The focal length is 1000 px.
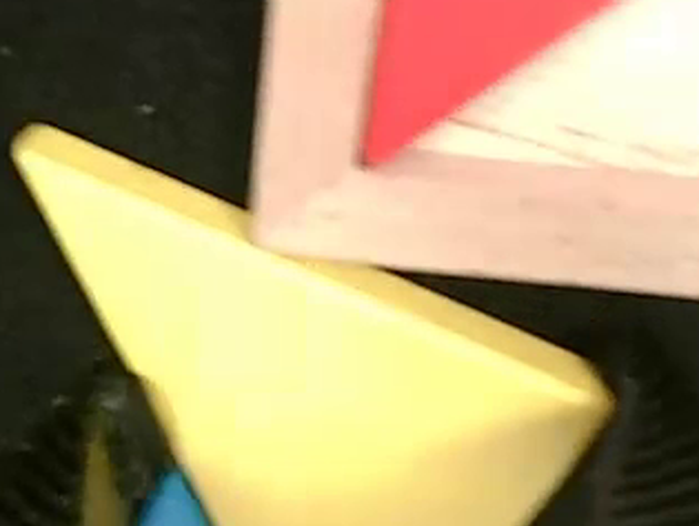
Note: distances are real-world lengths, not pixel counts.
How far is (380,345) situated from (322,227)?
1.5cm

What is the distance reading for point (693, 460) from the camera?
99 mm

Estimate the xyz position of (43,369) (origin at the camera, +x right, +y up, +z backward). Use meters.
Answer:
(-0.037, -0.013, -0.121)

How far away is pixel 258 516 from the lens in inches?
4.90

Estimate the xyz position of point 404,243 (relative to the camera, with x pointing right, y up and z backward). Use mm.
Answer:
(6, 2, -105)

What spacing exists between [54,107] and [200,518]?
0.054 m

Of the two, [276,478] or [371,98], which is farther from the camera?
[276,478]

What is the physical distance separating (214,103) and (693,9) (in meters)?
0.048

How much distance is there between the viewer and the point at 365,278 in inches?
4.30

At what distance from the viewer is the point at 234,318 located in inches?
4.34

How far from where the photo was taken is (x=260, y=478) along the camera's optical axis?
0.121m

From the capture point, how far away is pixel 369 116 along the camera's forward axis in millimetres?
98

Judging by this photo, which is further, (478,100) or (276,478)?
(276,478)

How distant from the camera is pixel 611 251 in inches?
4.17

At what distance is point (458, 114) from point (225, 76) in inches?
0.95

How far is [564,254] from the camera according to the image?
0.346ft

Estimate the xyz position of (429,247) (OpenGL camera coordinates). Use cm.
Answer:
(0.8, 0.2, -10.5)

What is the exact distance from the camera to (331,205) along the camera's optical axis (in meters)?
0.102

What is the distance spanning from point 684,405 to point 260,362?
45mm
